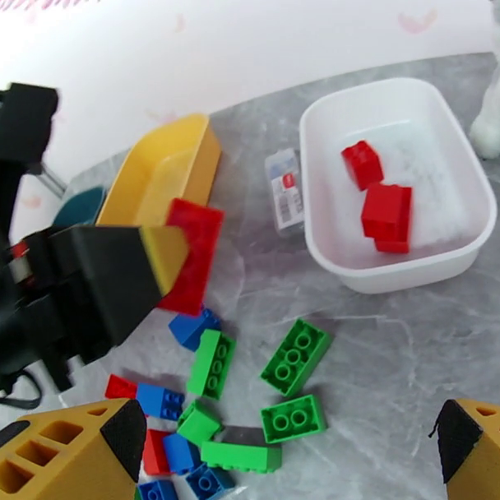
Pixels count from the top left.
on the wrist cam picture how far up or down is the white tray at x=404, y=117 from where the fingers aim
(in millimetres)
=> 55 up
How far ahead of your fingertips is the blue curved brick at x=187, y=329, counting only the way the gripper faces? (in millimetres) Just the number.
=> 199
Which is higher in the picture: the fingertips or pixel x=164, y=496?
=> the fingertips
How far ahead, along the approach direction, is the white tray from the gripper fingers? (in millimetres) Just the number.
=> 363
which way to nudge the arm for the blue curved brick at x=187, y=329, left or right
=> left
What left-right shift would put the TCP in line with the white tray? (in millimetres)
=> 142 to the right
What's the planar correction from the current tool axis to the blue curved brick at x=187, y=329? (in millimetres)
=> 101 to the left / 133 down
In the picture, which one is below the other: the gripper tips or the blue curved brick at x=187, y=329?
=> the gripper tips
